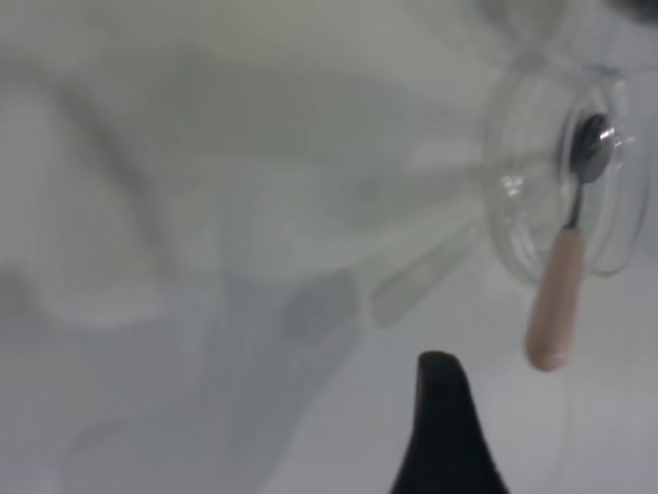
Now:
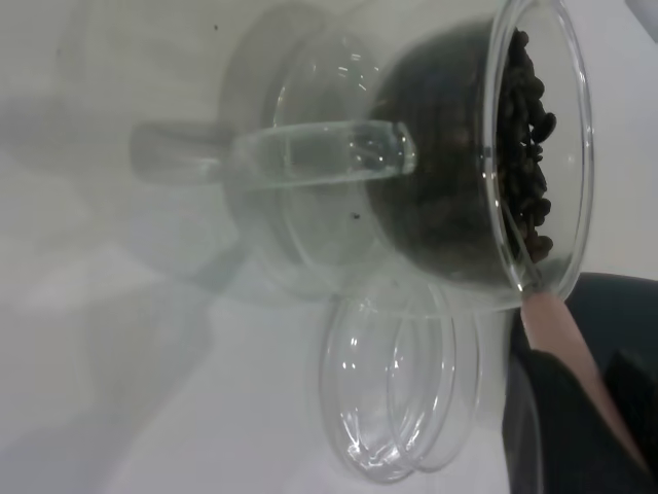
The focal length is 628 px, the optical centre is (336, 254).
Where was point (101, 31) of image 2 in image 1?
out of view
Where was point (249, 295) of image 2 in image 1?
[448, 47]
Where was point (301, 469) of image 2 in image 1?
[485, 239]
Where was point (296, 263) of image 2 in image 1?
[491, 27]
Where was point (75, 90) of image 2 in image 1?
out of view
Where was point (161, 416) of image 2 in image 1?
[373, 140]
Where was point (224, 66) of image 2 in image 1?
out of view
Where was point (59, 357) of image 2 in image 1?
[296, 51]
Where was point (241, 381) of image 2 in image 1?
[438, 131]
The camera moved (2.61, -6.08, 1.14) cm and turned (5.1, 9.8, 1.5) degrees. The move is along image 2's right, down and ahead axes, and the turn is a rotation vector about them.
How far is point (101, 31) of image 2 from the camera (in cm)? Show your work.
Match in image 1: out of view, so can't triangulate
Estimated depth ≈ 15.7 cm
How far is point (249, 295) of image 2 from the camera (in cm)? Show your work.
Match in image 1: (448, 47)
Lens distortion: small
Without the rotation = (448, 47) rotated by (-5.1, -9.8, -1.5) degrees = (333, 109)
Shift in y = 109 − 295 = -186 px
Pixels from centre = 109 − 254 = -145 px
Depth = (focal length × move down − pixels from centre × move ahead) ÷ shift = (628 × (-6.08) − (-145) × 1.14) ÷ (-186) = (-3818.24 − (-165.3)) ÷ (-186) = -3652.94 ÷ (-186) = 19.6 cm
